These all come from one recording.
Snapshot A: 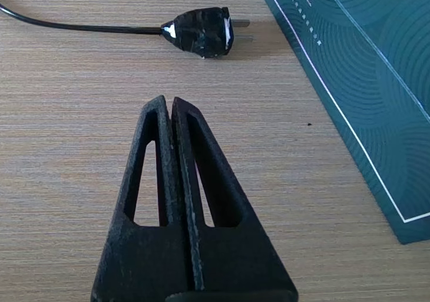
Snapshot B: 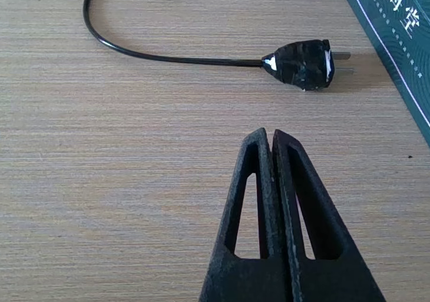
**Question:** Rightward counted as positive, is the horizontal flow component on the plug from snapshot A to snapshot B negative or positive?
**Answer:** positive

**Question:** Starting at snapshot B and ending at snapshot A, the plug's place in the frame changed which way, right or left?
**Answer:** left

